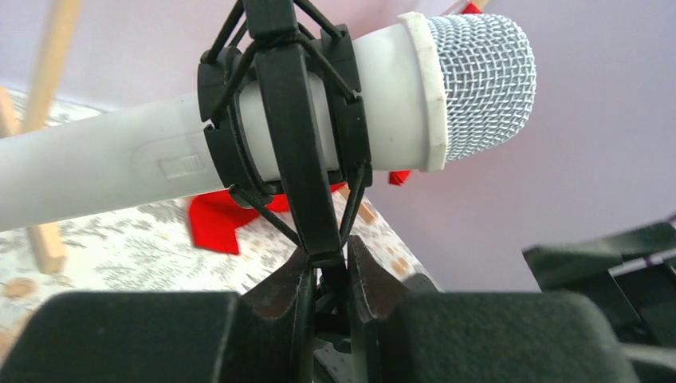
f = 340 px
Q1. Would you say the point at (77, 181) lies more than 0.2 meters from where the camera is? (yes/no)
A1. No.

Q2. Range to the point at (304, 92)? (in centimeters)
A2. 6.8 centimeters.

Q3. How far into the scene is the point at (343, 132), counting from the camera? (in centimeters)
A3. 8.3 centimeters.

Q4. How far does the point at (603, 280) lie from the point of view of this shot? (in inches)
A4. 10.2 inches.

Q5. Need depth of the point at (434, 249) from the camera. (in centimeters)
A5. 86.2 centimeters.

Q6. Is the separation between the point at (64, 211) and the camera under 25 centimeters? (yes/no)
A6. Yes.

